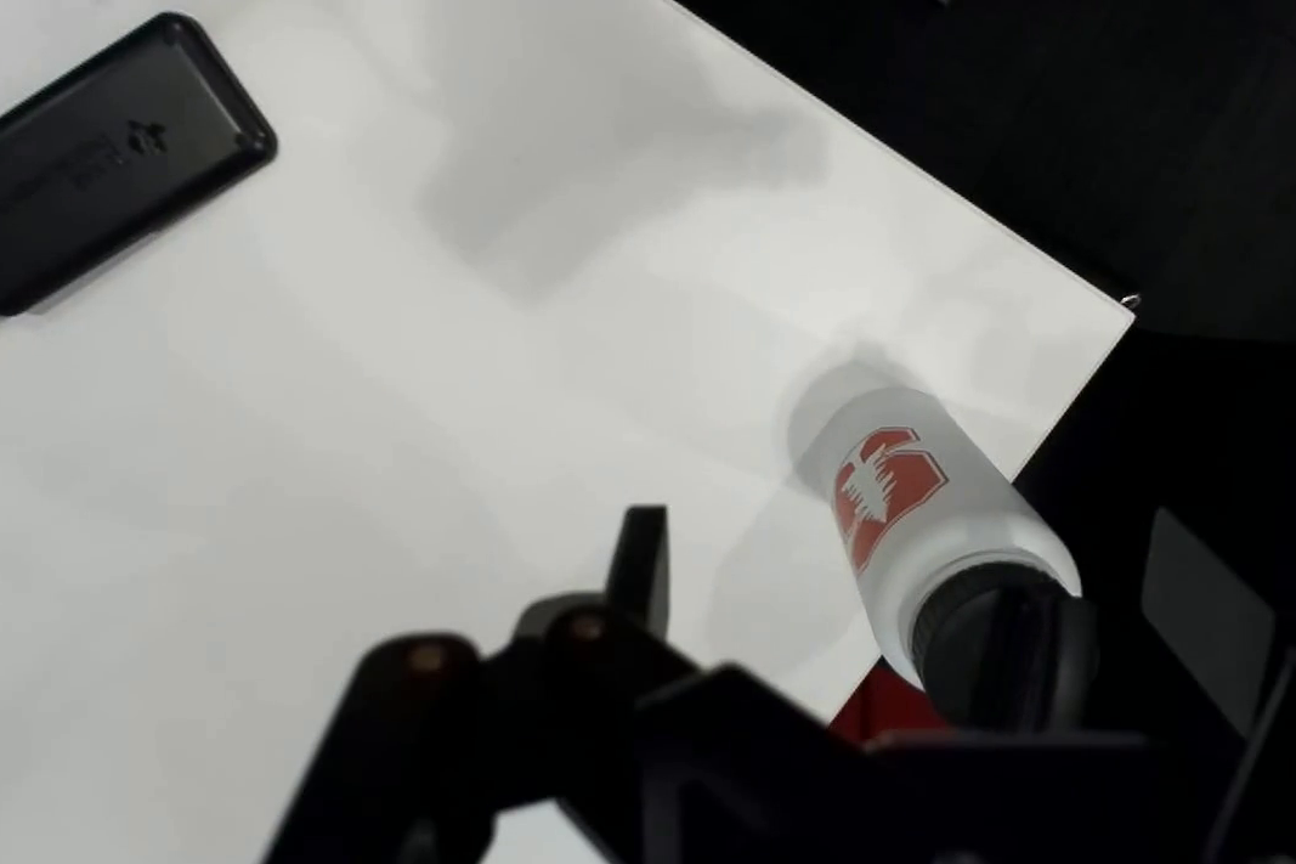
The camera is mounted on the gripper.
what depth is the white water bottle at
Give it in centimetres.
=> 34.6
